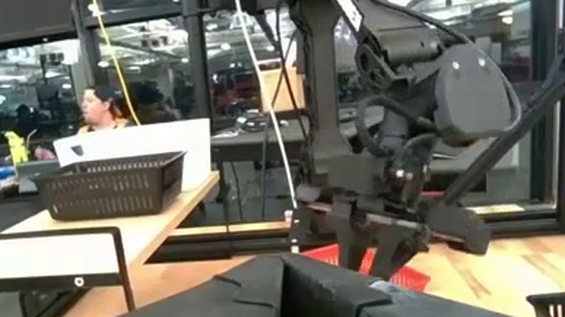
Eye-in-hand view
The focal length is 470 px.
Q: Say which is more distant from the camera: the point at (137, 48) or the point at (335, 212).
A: the point at (137, 48)
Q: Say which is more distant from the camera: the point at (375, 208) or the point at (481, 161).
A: the point at (481, 161)
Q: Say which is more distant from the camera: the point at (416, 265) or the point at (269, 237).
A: the point at (269, 237)
